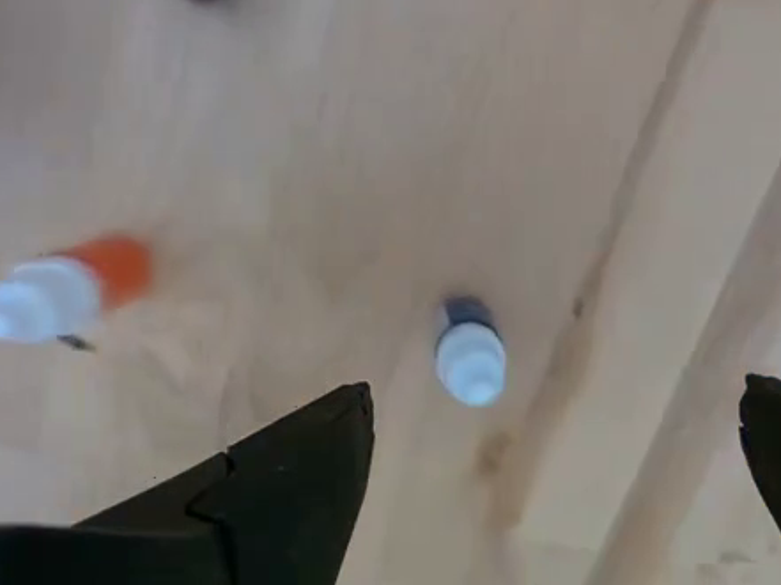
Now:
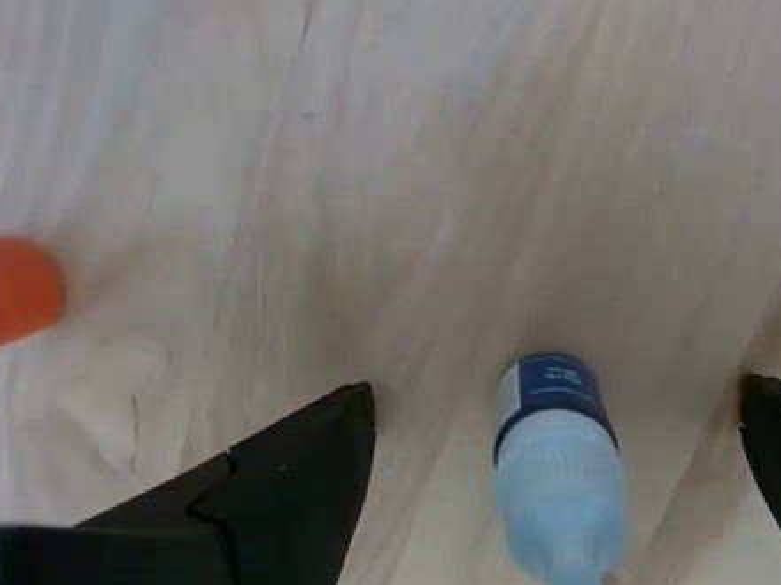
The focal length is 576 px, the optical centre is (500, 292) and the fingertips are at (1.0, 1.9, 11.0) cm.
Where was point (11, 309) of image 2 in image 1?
[115, 286]
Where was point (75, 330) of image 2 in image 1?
[159, 296]
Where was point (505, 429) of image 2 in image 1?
[440, 338]
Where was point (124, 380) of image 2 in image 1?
[192, 329]
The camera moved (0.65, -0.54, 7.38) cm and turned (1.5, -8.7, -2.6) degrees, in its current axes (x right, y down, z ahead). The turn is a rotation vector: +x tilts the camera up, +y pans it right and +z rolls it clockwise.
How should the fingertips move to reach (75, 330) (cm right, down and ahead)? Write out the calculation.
In image 1: (159, 296)
Lens distortion: small
With the camera's turn undone = (159, 296) rotated by (-1.5, 8.7, 2.6) degrees = (268, 298)
Parallax in x = 268 - 75 = 193 px
Pixels from centre = 268 - 500 = -232 px
Depth = (focal length * move right - pixels from centre * move ahead) / parallax = (576 * 0.65 - (-232) * 7.38) / 193 = (374.4 - (-1712.16)) / 193 = 2086.56 / 193 = 10.8 cm
Right of the camera = (x - centre x) * depth / focal length = (75 - 500) * 10.8 / 576 = -8.0 cm
Down from the camera = (y - centre y) * depth / focal length = (330 - 292) * 10.8 / 576 = 0.7 cm
From the fingertips = (right, down, depth) - fingertips = (-8.0, 0.7, 10.8) - (1.0, 1.9, 11.0) = (-9.0, -1.2, -0.2) cm
Between the fingers? no
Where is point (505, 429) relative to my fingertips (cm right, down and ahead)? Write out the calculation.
In image 1: (440, 338)
Lens distortion: small
With the camera's turn undone = (440, 338) rotated by (-1.5, 8.7, 2.6) degrees = (525, 352)
Parallax in y = 352 - 429 = -77 px
Pixels from centre = 352 - 292 = 60 px
Depth = (focal length * move down - pixels from centre * move ahead) / parallax = (576 * (-0.54) - 60 * 7.38) / (-77) = (-311.04 - 442.8) / (-77) = -753.84 / (-77) = 9.8 cm
Right of the camera = (x - centre x) * depth / focal length = (505 - 500) * 9.8 / 576 = 0.1 cm
Down from the camera = (y - centre y) * depth / focal length = (429 - 292) * 9.8 / 576 = 2.3 cm
From the fingertips = (right, down, depth) - fingertips = (0.1, 2.3, 9.8) - (1.0, 1.9, 11.0) = (-0.9, 0.4, -1.2) cm
Between the fingers? yes
